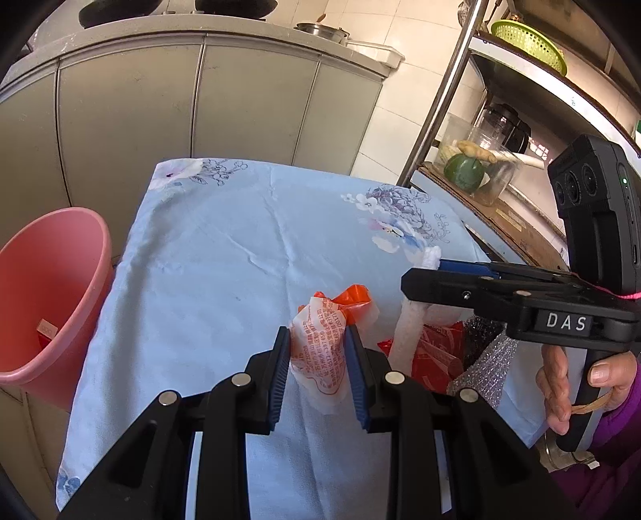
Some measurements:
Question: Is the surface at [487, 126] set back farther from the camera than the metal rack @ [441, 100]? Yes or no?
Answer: yes

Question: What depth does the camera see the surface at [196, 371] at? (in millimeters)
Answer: 138 millimeters

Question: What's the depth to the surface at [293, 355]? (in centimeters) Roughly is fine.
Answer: 13 centimeters

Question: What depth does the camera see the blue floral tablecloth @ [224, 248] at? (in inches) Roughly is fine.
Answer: 9 inches

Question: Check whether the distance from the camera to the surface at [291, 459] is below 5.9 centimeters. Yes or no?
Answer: no

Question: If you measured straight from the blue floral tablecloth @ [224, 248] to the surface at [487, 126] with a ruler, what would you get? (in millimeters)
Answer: 792 millimeters

